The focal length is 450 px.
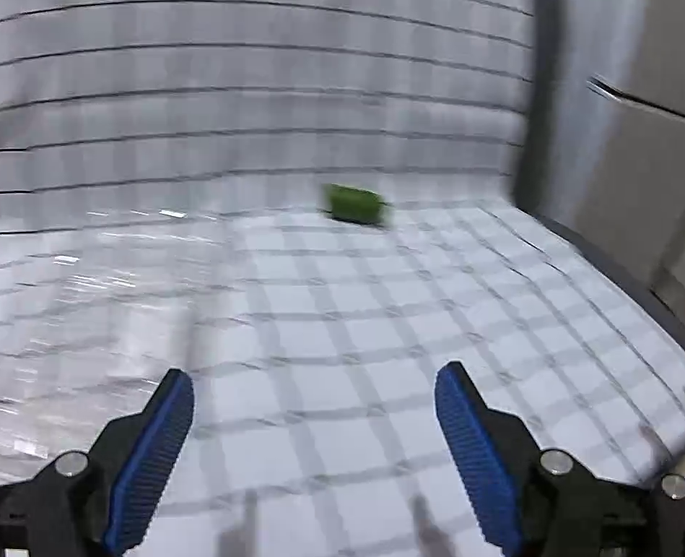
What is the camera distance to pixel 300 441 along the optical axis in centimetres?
21.8

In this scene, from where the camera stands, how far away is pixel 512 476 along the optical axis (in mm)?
74

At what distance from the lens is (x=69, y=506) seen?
5.9cm

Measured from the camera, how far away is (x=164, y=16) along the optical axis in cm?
30.3

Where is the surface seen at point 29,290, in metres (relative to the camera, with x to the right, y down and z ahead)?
(-0.244, 0.012, 0.286)

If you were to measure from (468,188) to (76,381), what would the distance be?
0.440 metres

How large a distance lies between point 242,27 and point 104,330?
0.272 metres

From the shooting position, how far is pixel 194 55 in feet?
1.083

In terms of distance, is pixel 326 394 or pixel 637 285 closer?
pixel 326 394

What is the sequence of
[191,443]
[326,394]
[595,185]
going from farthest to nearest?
[595,185]
[326,394]
[191,443]

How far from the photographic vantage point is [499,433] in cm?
8.7

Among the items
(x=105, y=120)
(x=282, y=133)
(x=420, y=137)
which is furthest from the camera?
(x=420, y=137)

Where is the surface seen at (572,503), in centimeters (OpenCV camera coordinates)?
(4.1, 4.0, 6.4)

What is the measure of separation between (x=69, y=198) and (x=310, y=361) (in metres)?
0.267

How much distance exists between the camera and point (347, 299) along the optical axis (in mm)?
326

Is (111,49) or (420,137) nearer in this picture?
(111,49)

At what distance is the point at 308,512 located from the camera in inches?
7.34

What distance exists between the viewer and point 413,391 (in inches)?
10.35

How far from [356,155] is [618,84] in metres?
0.395

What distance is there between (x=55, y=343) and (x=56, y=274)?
3.33 inches

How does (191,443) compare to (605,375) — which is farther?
(605,375)

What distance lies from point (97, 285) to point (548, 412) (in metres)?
0.330

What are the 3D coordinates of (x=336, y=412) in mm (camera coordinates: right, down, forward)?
(-3, 74, 239)
